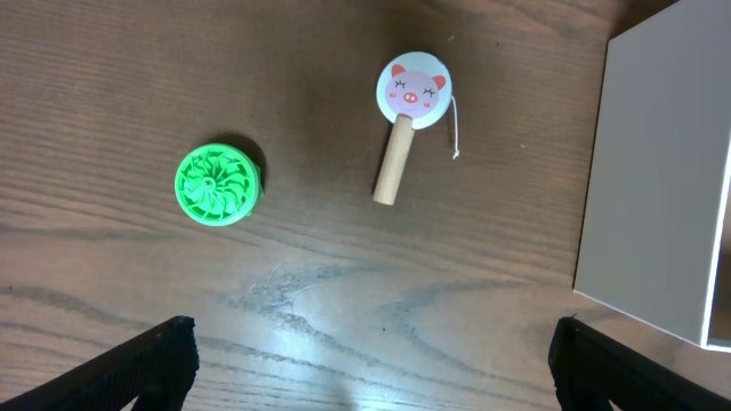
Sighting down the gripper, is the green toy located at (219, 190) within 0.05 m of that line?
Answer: No
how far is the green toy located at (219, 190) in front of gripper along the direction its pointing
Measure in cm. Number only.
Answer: 14.0
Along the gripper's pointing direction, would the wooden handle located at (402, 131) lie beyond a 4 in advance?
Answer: Yes
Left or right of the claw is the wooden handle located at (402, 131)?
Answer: right
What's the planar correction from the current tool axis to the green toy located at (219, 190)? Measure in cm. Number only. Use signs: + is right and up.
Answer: [-9.2, -2.0]
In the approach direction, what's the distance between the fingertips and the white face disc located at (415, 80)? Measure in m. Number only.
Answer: 0.182
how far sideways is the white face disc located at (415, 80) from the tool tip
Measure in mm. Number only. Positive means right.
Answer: 31
